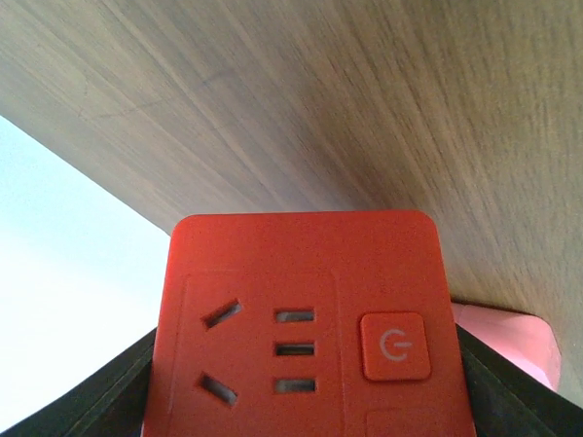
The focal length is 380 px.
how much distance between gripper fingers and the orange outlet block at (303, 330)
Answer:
0.028 m
